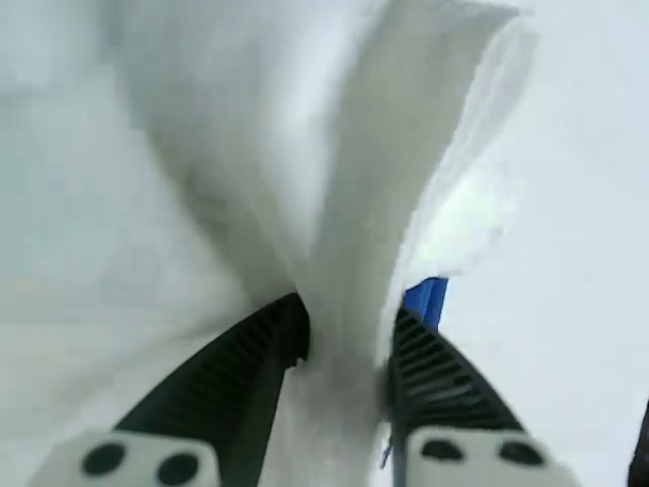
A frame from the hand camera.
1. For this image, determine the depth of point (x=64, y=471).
6.9 cm.
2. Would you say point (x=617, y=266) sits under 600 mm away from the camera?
Yes.
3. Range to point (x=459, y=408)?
8.9 cm.
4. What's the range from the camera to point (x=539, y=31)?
25.2 cm.
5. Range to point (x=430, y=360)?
10.4 cm.
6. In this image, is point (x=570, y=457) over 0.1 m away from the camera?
Yes.
